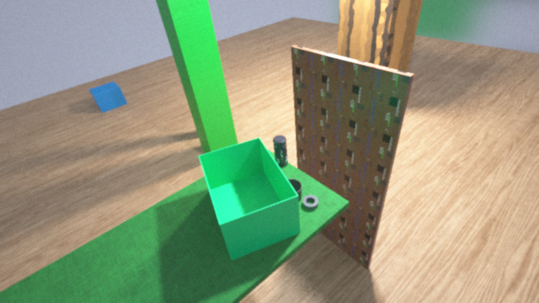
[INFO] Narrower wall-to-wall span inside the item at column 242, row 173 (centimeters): 22.7cm
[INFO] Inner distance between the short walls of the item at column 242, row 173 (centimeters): 32.8cm
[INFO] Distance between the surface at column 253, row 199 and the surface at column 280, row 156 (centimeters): 20.8cm
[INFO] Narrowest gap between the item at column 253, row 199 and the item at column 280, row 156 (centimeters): 5.8cm
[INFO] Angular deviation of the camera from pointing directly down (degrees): 52 deg
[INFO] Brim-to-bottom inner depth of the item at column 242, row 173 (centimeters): 17.2cm
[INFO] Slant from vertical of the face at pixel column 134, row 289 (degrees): 90 deg
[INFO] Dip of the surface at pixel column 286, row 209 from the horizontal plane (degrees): 90 deg
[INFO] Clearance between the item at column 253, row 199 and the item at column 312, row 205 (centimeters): 5.8cm
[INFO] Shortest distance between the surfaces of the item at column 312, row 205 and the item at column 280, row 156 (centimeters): 19.7cm
